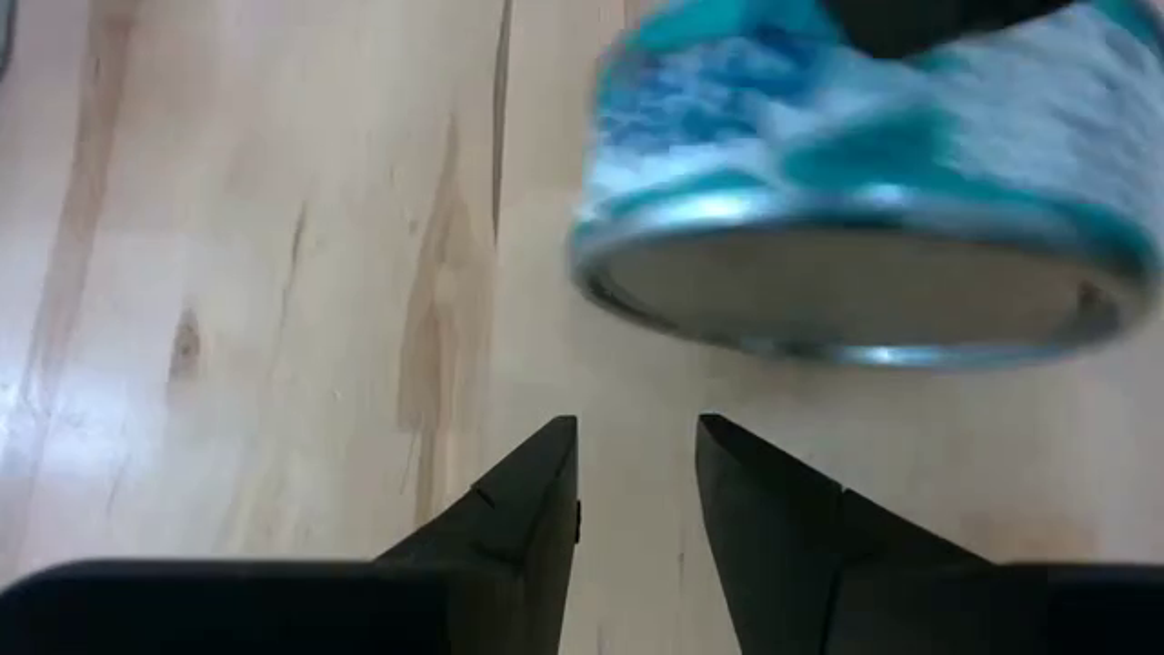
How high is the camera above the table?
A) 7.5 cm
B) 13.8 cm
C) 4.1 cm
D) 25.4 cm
B
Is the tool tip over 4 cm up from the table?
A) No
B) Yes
A
